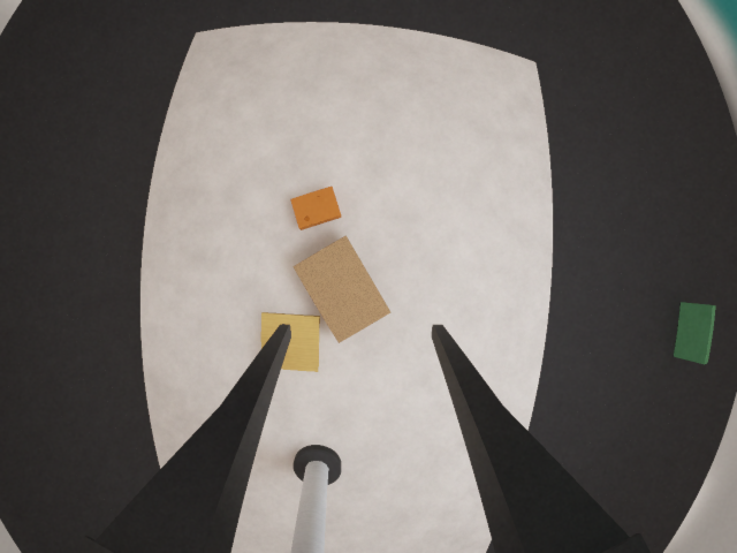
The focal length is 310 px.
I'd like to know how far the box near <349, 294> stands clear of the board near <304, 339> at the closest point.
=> approximately 0.9 cm
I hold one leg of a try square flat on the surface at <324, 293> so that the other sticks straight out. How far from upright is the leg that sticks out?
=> approximately 0 degrees
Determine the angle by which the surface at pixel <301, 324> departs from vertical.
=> approximately 90 degrees
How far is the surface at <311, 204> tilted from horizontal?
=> approximately 1 degree
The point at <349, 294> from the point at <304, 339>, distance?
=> approximately 11.2 cm
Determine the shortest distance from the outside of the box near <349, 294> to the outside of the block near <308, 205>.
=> approximately 3.5 cm
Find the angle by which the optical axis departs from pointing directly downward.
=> approximately 4 degrees
